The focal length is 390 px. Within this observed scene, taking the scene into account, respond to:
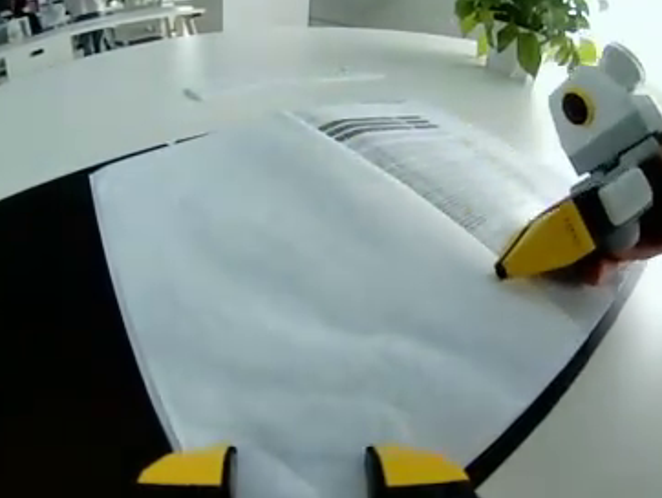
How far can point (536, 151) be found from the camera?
1.255 ft

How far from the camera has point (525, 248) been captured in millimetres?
168

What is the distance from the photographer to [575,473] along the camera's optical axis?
0.117 metres

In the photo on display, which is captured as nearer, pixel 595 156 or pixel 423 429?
pixel 423 429

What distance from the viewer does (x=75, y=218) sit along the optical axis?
21.3cm

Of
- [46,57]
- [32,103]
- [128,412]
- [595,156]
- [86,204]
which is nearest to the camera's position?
[128,412]

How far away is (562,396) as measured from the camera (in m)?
0.147

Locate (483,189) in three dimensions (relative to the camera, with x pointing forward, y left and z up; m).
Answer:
(0.264, -0.111, 0.044)

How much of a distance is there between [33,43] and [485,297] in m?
2.364

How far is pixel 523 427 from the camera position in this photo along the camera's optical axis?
0.439 ft

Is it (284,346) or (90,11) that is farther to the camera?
(90,11)

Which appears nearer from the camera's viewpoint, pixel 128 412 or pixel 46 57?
pixel 128 412

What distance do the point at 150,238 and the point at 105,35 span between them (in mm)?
4407

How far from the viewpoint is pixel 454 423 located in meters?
0.132

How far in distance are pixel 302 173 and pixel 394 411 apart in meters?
0.174

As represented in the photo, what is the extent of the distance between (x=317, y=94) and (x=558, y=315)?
1.206 feet

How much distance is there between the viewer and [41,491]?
8.8 centimetres

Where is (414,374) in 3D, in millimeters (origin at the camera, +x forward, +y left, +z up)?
(148, -34, -50)

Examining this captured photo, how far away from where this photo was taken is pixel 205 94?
16.48 inches

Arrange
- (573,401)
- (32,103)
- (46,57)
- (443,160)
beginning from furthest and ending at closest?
(46,57) → (32,103) → (443,160) → (573,401)

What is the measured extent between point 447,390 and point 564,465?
6.5 cm

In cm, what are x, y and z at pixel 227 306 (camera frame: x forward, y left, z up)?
(16.8, 4.7, -2.6)

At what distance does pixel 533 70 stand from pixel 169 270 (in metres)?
0.805
